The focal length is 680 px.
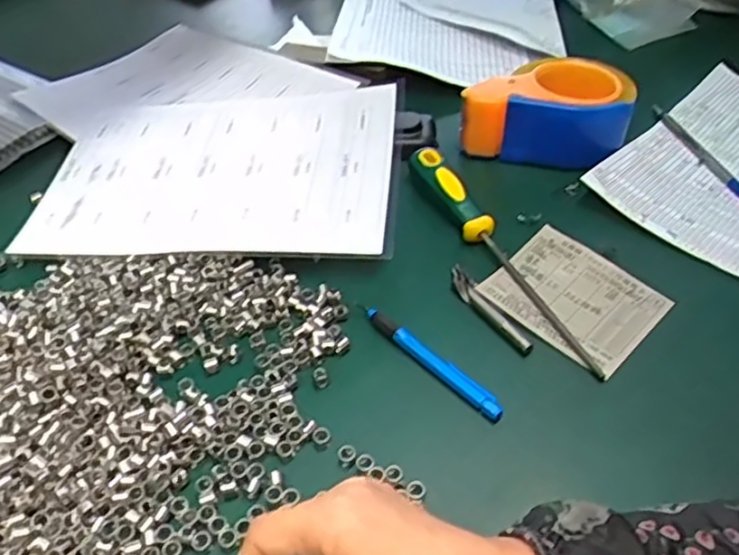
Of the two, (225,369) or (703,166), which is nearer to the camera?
(225,369)

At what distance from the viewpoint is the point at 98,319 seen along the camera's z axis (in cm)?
47.4

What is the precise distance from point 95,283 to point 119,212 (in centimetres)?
8.3

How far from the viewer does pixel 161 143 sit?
62.8cm

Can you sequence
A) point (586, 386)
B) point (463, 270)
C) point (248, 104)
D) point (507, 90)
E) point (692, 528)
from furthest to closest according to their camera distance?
point (248, 104) > point (507, 90) > point (463, 270) > point (586, 386) > point (692, 528)

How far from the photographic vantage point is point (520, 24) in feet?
2.674

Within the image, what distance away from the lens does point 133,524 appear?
0.382m

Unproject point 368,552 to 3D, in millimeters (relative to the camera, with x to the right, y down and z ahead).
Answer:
(-1, 110, 274)

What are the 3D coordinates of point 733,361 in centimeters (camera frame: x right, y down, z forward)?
(23.5, 5.4, 44.1)

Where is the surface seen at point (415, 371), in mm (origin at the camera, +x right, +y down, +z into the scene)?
(31, 63, 457)

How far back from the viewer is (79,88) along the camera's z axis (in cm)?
73.3

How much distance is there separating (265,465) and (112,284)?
19.0cm

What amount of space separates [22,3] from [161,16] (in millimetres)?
199

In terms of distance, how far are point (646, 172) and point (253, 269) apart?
34.0cm

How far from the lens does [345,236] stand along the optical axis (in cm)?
51.8

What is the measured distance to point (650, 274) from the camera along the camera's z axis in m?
0.508

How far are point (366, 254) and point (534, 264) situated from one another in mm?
127

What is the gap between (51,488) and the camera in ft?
1.276

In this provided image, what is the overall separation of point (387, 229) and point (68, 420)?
25.8 centimetres

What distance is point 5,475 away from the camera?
1.297ft

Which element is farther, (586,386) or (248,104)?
(248,104)

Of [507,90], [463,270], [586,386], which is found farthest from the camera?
[507,90]

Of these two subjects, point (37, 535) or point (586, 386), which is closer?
point (37, 535)
